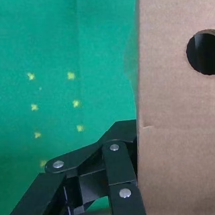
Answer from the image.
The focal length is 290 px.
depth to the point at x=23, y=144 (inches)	22.7
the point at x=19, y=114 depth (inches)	23.2
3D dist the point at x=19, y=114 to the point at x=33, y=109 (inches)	1.0
